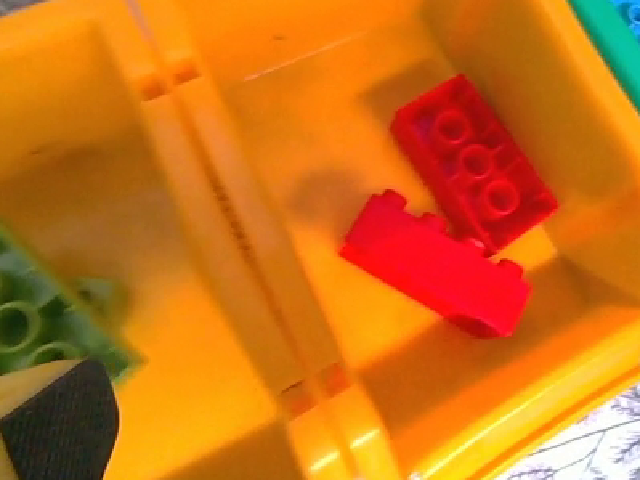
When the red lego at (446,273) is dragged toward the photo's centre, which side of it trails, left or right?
right
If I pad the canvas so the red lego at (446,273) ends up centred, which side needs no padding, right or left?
left
